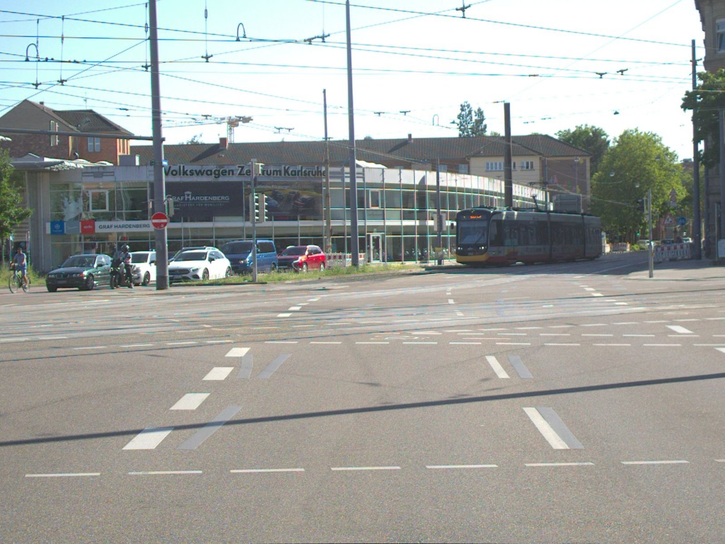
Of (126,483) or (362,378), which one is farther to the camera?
(362,378)

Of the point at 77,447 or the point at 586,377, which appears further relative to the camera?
the point at 586,377

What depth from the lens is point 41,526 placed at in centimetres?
877

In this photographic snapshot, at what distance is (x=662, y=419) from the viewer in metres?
14.3

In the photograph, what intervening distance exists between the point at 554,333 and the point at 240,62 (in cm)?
1178

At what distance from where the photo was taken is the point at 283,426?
44.7 feet

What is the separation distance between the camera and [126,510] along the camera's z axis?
938 centimetres

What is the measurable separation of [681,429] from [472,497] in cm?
436

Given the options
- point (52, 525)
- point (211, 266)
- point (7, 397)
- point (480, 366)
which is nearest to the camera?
point (52, 525)

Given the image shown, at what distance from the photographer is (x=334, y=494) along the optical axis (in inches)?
390

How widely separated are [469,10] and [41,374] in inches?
507

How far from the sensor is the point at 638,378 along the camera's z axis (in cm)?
1815

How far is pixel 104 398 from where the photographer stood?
632 inches

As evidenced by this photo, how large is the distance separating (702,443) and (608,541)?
4444mm

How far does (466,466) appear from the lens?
36.6ft

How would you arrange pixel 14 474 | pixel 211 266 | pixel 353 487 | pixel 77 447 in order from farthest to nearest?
pixel 211 266
pixel 77 447
pixel 14 474
pixel 353 487

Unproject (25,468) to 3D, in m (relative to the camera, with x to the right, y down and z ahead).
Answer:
(-2.40, 1.39, 11.08)

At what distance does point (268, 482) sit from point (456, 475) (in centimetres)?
132

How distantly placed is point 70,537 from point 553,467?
403 cm

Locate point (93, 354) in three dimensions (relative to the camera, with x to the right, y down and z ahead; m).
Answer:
(-3.66, 1.11, 21.15)

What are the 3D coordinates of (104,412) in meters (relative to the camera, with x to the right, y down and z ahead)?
(-2.46, 1.33, 14.83)

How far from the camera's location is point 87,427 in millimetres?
13607

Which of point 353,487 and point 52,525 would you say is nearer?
point 52,525
